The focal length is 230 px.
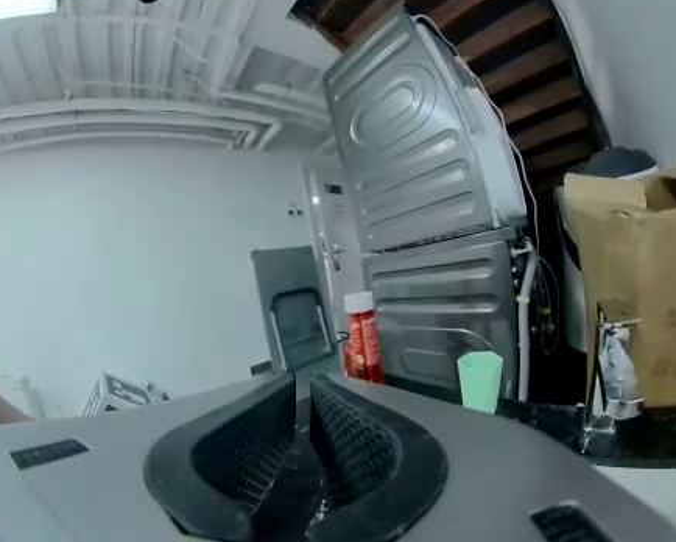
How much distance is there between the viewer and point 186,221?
1.69m

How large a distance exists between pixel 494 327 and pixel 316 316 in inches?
69.59

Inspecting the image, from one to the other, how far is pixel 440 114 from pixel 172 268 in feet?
6.44

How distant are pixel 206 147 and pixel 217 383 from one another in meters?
2.15

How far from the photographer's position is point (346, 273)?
2.60 meters

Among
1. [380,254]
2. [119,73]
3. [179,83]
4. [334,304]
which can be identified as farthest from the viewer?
[334,304]

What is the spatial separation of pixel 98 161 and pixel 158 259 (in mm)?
1026

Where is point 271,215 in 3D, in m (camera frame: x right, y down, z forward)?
(-0.643, -0.541, 2.191)

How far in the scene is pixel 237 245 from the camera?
1948mm

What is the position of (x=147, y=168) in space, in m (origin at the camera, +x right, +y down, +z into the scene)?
(-1.601, -0.856, 1.498)

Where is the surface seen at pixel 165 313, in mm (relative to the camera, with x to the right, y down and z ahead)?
(-1326, 356, 1539)

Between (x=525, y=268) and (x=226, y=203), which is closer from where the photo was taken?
(x=525, y=268)

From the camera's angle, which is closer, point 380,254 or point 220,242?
point 380,254

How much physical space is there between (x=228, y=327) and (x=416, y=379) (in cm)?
158.7

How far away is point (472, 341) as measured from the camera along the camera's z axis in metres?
0.63

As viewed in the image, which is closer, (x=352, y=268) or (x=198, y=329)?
(x=198, y=329)

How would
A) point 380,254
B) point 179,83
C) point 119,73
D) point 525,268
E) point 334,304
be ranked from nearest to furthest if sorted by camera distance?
point 525,268, point 380,254, point 119,73, point 179,83, point 334,304

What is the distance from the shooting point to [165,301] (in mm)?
1548

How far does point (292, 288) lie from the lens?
2.08 m

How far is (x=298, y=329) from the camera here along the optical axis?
6.797 feet

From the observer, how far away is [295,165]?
2.42 metres

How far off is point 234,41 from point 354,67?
0.92 meters

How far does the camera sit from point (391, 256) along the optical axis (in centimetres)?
80.7
